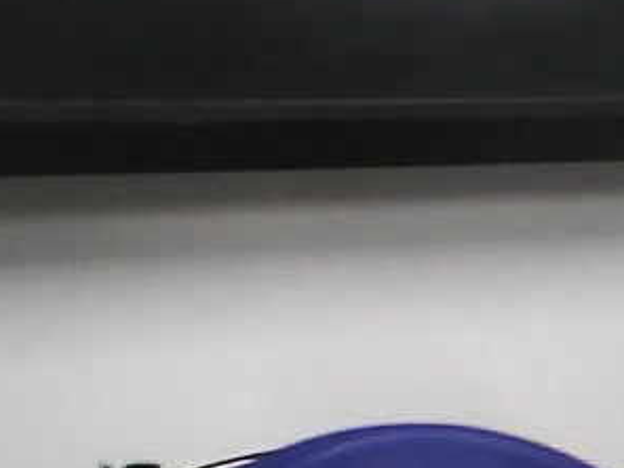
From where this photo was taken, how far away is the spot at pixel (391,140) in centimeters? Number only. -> 35
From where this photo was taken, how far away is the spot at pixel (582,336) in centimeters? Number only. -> 45
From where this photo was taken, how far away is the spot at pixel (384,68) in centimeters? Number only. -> 36
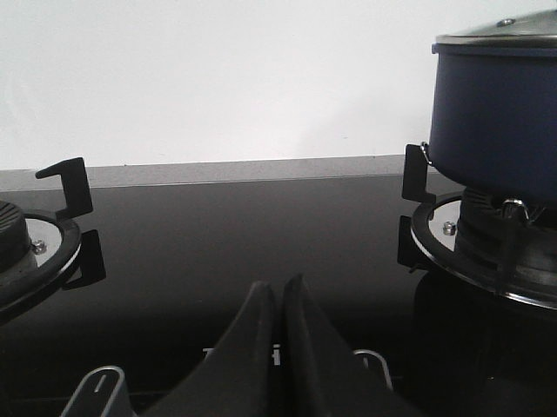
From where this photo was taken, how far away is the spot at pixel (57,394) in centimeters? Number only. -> 21
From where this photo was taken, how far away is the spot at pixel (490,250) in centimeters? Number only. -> 29
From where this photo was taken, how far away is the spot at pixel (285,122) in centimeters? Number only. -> 55
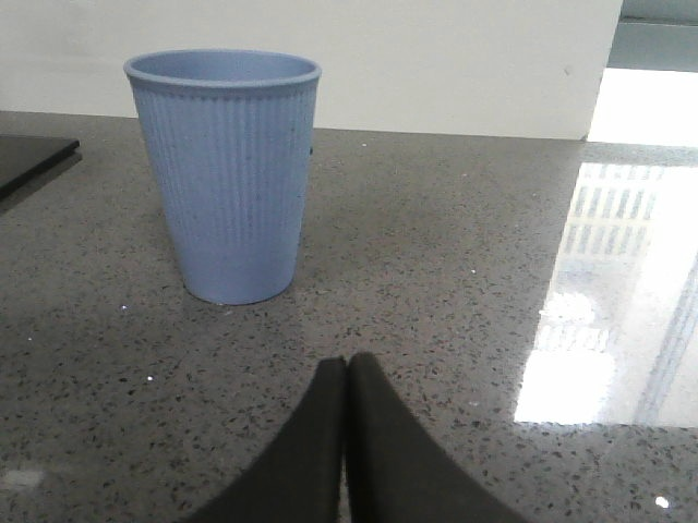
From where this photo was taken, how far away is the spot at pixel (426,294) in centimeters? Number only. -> 28
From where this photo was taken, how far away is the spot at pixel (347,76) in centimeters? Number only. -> 52
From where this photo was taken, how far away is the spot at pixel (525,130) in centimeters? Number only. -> 54
